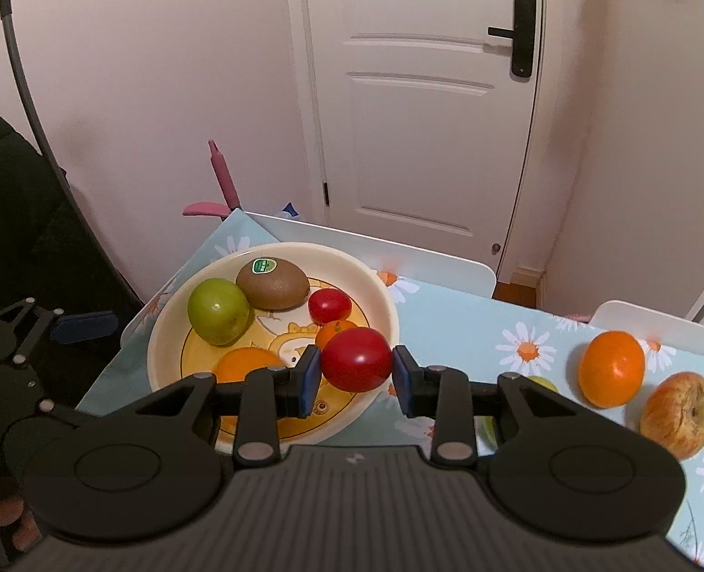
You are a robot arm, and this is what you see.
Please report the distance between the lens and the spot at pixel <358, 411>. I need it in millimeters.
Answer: Somewhere near 197 mm.
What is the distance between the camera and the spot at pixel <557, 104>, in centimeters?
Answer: Its depth is about 78.0 cm.
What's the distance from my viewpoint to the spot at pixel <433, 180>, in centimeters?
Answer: Somewhere near 116.7 cm.
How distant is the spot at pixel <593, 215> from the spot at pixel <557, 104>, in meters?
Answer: 0.369 m
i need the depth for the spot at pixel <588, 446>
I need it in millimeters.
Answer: I'd estimate 50 mm.
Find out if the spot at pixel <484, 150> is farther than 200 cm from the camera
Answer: no
